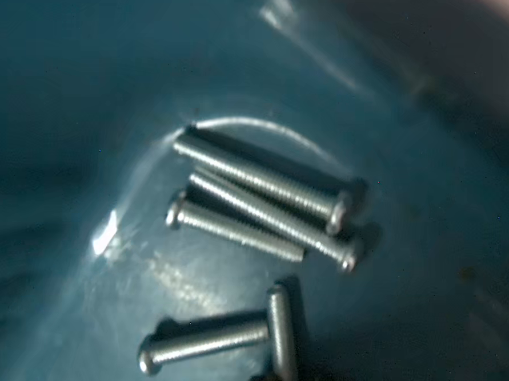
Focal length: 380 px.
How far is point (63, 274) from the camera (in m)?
0.099
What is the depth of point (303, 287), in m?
0.092
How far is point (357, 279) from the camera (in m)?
0.090
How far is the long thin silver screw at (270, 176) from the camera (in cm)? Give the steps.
True span ~ 3.7 cm
Endpoints: (199, 138), (345, 216)
Apparent span = sqrt((345 - 199)**2 + (216 - 138)**2) = 166 px
Depth = focal length * true span / apparent span = 380 * 3.7 / 166 = 8.5 cm
